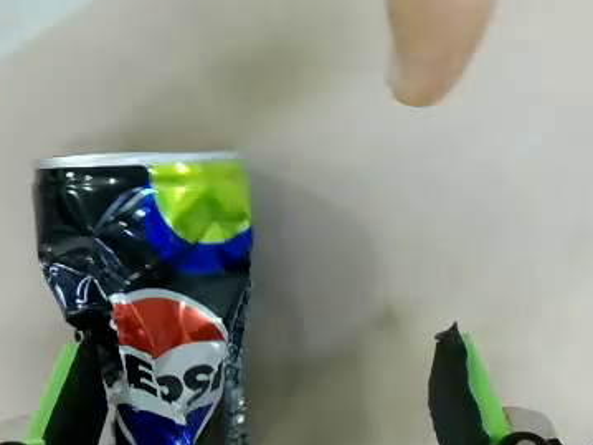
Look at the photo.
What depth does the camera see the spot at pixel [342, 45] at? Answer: 159 millimetres
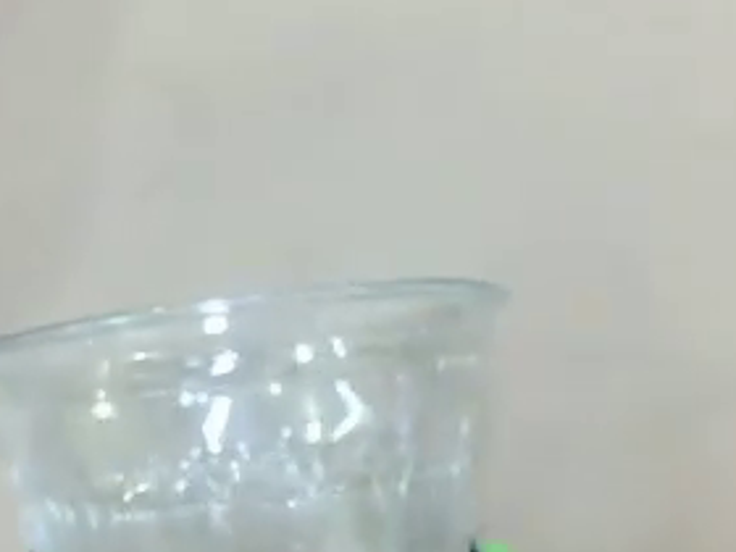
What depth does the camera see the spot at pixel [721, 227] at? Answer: 202 millimetres
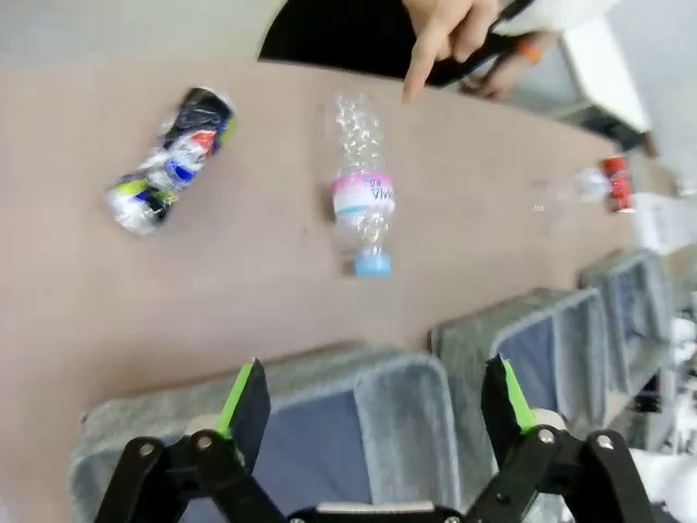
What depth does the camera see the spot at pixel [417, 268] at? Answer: 416 millimetres
